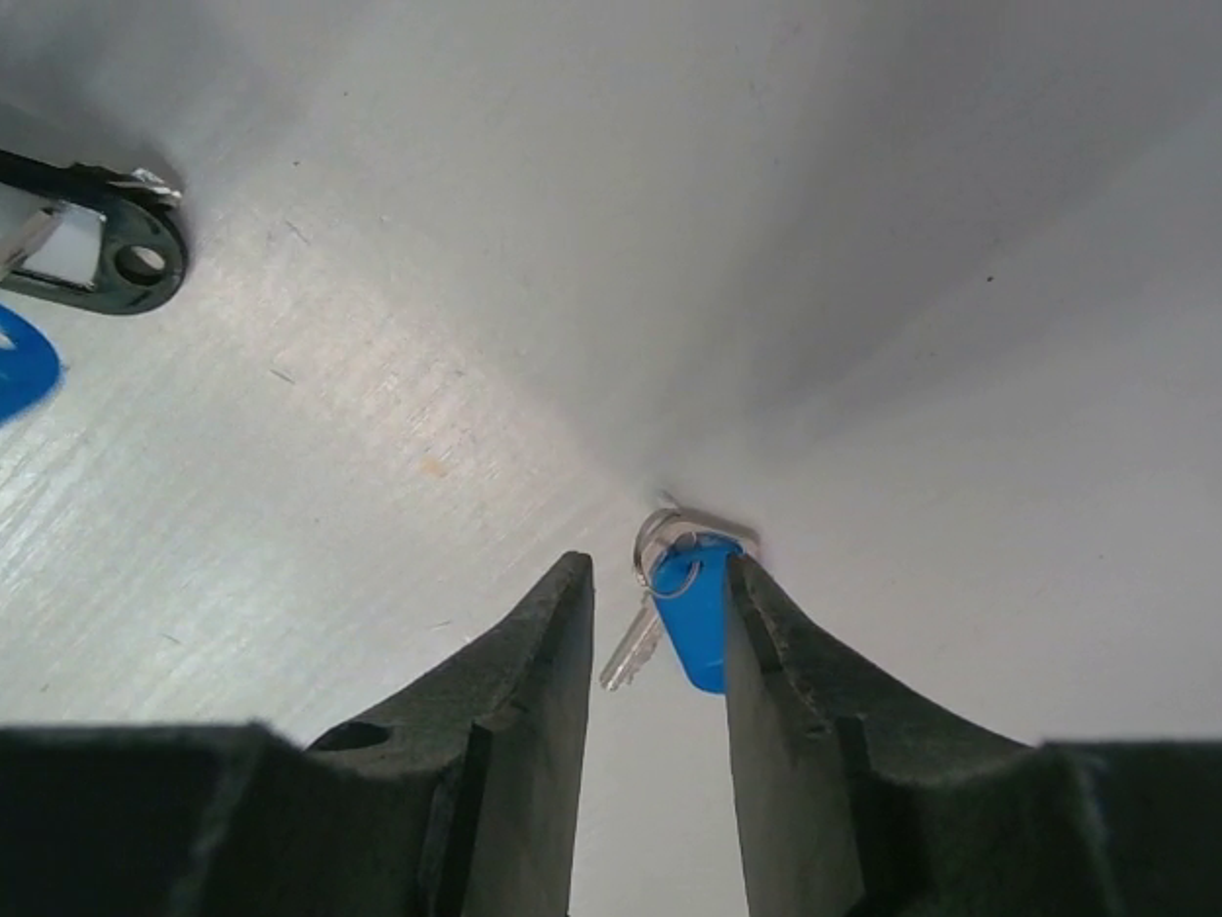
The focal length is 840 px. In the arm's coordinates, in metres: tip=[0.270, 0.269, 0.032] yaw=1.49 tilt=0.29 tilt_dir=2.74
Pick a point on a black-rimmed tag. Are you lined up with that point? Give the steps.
Black-rimmed tag: pixel (124, 253)
Going straight down, the gripper lands at: (642, 485)
Gap right in the picture ≈ -0.082 m
Gap up in the picture ≈ 0.053 m
Picture right, in the arm's axes = (cos(yaw), sin(yaw)) = (cos(1.49), sin(1.49)) = (0.081, 0.997)
Picture up, in the arm's axes = (-sin(yaw), cos(yaw)) = (-0.997, 0.081)
Move = gap right · picture right + gap up · picture up = -0.082 · (0.081, 0.997) + 0.053 · (-0.997, 0.081) = (-0.059, -0.077) m
New position = tip + move = (0.270, 0.269) + (-0.059, -0.077) = (0.211, 0.192) m
Length of the move = √((-0.059)² + (-0.077)²) = 0.097 m
Lined up (within 0.02 m)? 0.097 ≥ 0.02, so no
